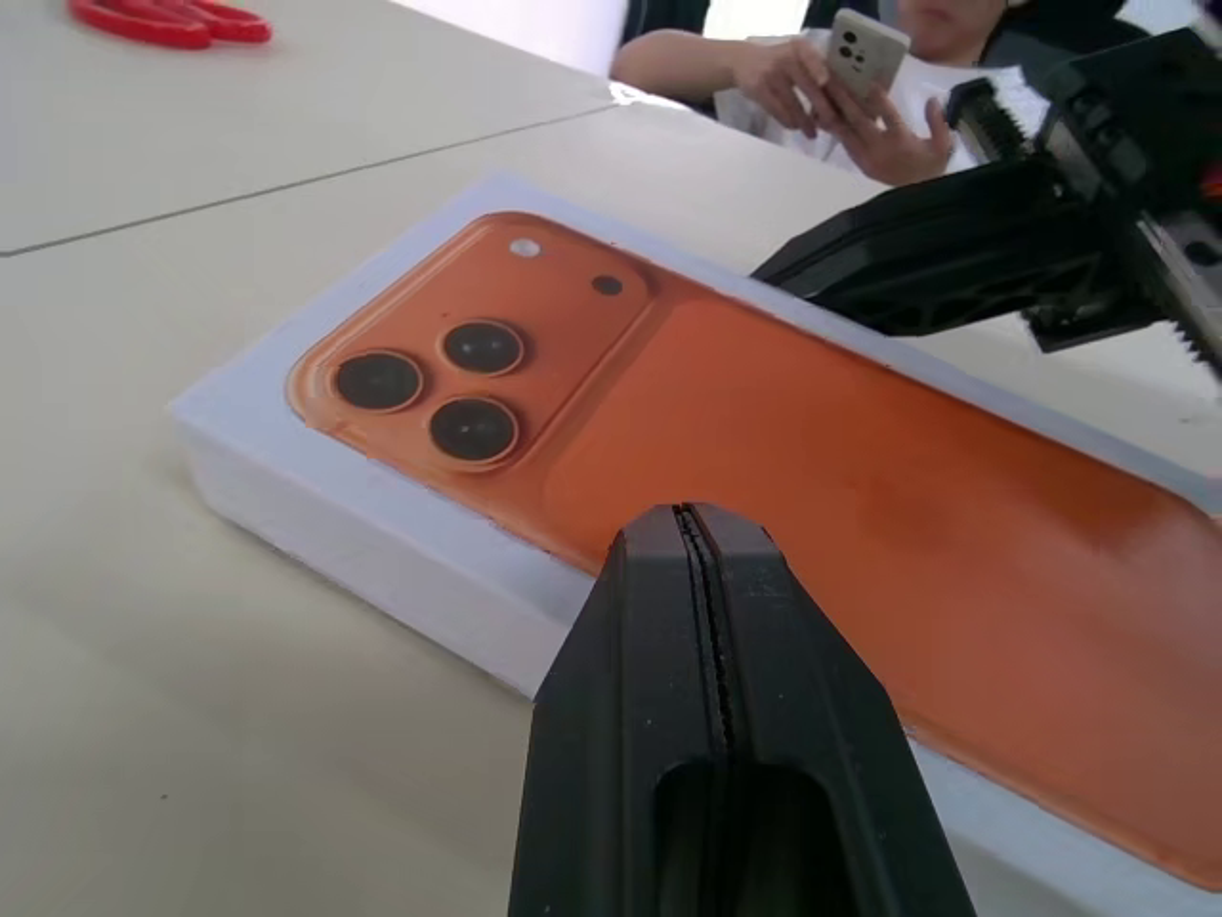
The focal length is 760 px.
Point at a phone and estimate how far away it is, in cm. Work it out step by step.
Pixel: (867, 52)
Opposite edges: (831, 43), (896, 72)
Apparent size = √((896 - 831)² + (72 - 43)²) = 71 px
Real size ≈ 6.5 cm
Distance from the camera = focal length × real size / apparent size = 760 × 6.5 / 71 = 69.6 cm
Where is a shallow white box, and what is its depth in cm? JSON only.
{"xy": [417, 554], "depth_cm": 10.9}
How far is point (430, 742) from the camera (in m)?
0.112
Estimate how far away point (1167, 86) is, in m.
0.144
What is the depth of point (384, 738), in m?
0.111
